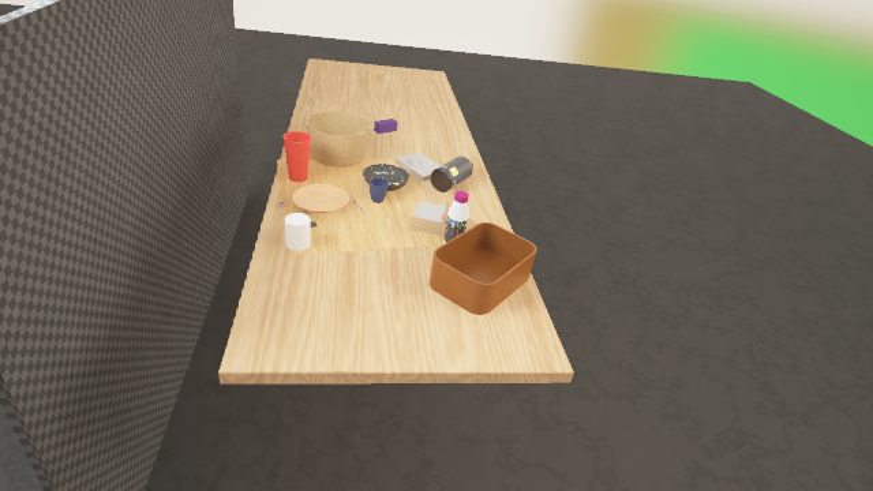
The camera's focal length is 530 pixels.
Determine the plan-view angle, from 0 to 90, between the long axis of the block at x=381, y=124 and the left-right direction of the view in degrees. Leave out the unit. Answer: 39
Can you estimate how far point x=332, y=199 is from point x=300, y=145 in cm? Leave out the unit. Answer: 15.2
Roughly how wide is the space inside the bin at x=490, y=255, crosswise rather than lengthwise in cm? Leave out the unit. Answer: 13.7
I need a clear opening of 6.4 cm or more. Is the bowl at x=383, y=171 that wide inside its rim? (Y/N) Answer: Y
